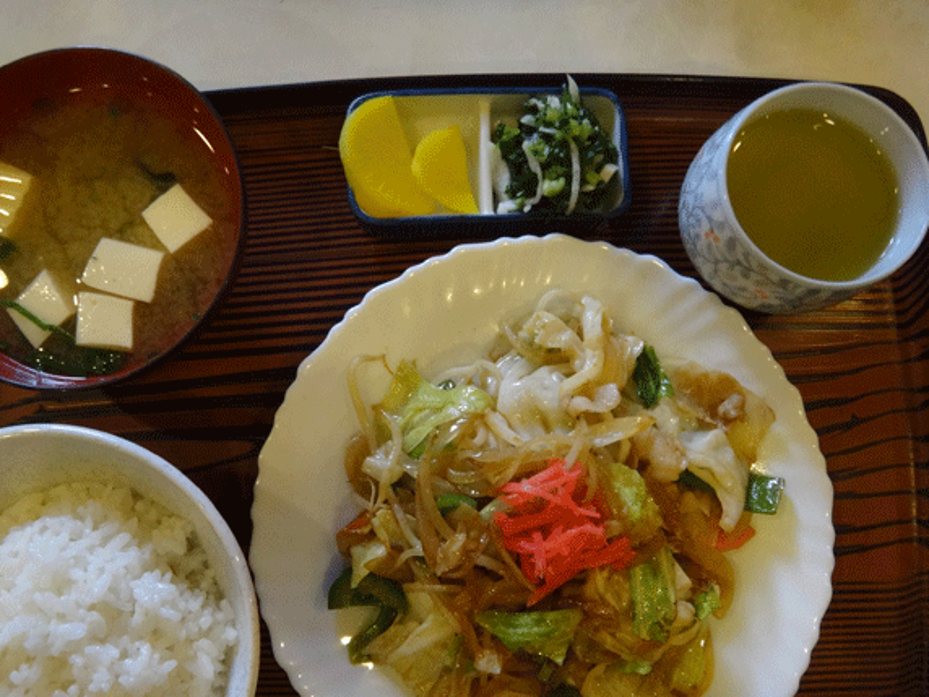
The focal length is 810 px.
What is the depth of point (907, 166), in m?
0.29
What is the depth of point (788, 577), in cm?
29.8
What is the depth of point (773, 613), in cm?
29.6
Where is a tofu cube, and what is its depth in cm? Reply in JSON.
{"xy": [124, 268], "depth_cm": 28.9}
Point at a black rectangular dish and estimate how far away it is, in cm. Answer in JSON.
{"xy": [488, 158], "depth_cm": 32.2}
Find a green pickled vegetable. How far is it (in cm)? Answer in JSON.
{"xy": [554, 156], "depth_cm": 31.0}
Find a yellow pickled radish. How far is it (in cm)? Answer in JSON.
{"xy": [380, 161], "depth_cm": 31.4}
